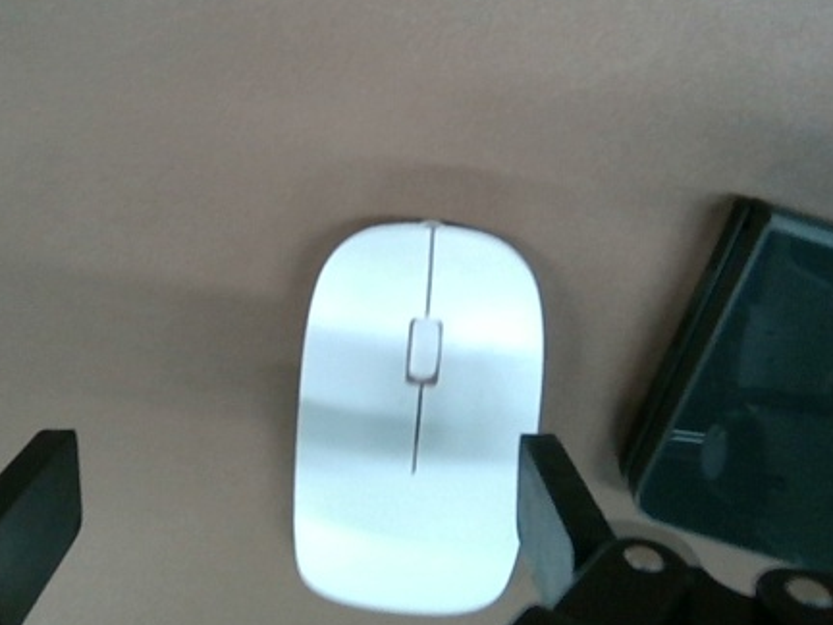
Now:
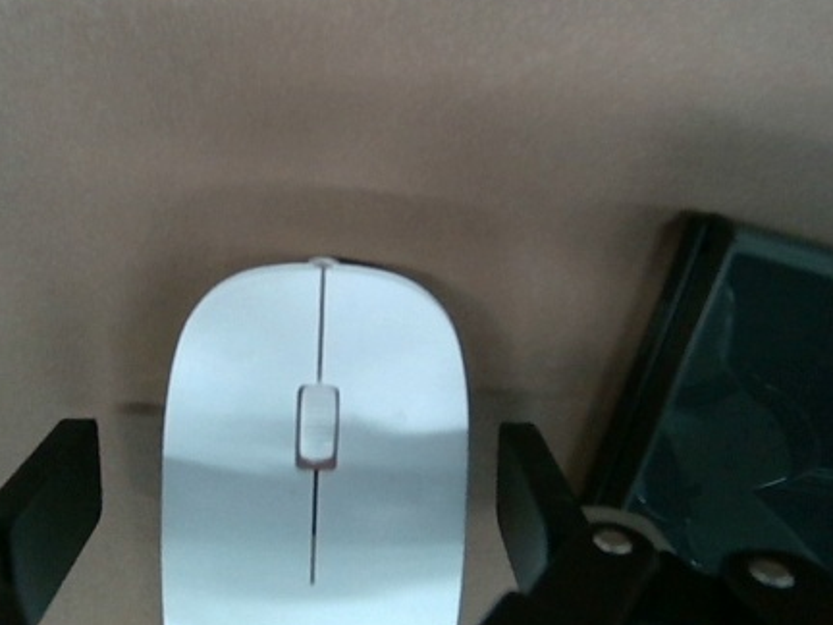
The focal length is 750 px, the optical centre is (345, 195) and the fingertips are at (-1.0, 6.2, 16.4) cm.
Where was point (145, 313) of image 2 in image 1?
[289, 259]
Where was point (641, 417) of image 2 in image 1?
[684, 365]
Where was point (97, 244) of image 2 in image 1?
[252, 201]
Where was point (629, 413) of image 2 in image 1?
[675, 359]
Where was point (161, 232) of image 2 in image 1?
[304, 194]
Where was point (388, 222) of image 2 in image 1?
[485, 194]
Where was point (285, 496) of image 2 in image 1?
[395, 404]
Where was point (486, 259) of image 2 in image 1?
[564, 228]
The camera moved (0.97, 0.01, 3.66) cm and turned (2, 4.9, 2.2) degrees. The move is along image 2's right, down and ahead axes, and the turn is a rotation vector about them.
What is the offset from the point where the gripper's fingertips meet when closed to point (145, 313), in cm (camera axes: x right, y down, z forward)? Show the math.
Same point in image 1: (289, 259)
Lens distortion: small
With the camera's turn undone = (289, 259) rotated by (-2, -4.9, -2.2) degrees = (227, 290)
Parallax in x = 227 - 145 = 82 px
Pixels from centre = 227 - 345 = -118 px
Depth = (focal length · move right - pixels from centre · move ahead) / parallax = (750 · 0.97 - (-118) · 3.66) / 82 = (727.5 - (-431.88)) / 82 = 1159.38 / 82 = 14.1 cm
Right of the camera = (x - centre x) · depth / focal length = (145 - 345) · 14.1 / 750 = -3.8 cm
Down from the camera = (y - centre y) · depth / focal length = (313 - 195) · 14.1 / 750 = 2.2 cm
From the fingertips = (right, down, depth) - fingertips = (-3.8, 2.2, 14.1) - (-1.0, 6.2, 16.4) = (-2.8, -4.0, -2.3) cm
Between the fingers? no
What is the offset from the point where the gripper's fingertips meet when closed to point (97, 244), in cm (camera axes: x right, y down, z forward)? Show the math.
Same point in image 1: (252, 201)
Lens distortion: small
With the camera's turn undone = (252, 201) rotated by (-2, -4.9, -2.2) degrees = (187, 232)
Parallax in x = 187 - 97 = 90 px
Pixels from centre = 187 - 345 = -158 px
Depth = (focal length · move right - pixels from centre · move ahead) / parallax = (750 · 0.97 - (-158) · 3.66) / 90 = (727.5 - (-578.28)) / 90 = 1305.78 / 90 = 14.5 cm
Right of the camera = (x - centre x) · depth / focal length = (97 - 345) · 14.5 / 750 = -4.8 cm
Down from the camera = (y - centre y) · depth / focal length = (244 - 195) · 14.5 / 750 = 0.9 cm
From the fingertips = (right, down, depth) - fingertips = (-4.8, 0.9, 14.5) - (-1.0, 6.2, 16.4) = (-3.8, -5.3, -1.9) cm
Between the fingers? no
